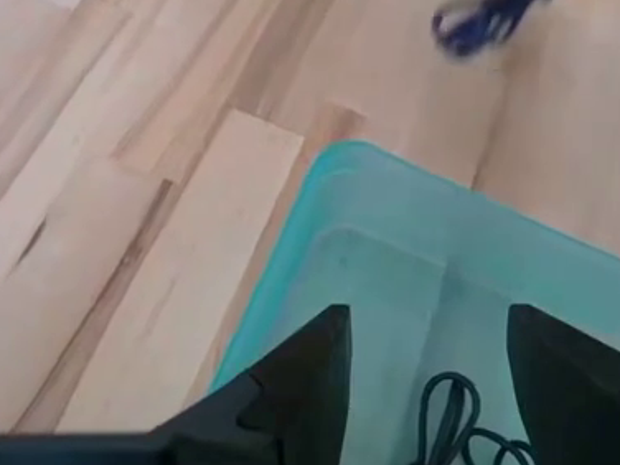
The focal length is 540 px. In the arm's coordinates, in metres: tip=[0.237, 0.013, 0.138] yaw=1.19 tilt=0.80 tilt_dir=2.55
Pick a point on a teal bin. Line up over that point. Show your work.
Teal bin: at (401, 248)
Going straight down, the gripper lands at: (340, 413)
Gap right in the picture ≈ 0.028 m
Gap up in the picture ≈ 0.081 m
Picture right, in the arm's axes = (cos(yaw), sin(yaw)) = (cos(1.19), sin(1.19)) = (0.372, 0.928)
Picture up, in the arm's axes = (-sin(yaw), cos(yaw)) = (-0.928, 0.372)
Move = gap right × picture right + gap up × picture up = 0.028 × (0.372, 0.928) + 0.081 × (-0.928, 0.372) = (-0.065, 0.056) m
Target = tip + move = (0.237, 0.013) + (-0.065, 0.056) = (0.172, 0.069) m
Distance to move = √((-0.065)² + 0.056²) = 0.086 m
Already lined up (within 0.02 m)? 0.086 ≥ 0.02, so no
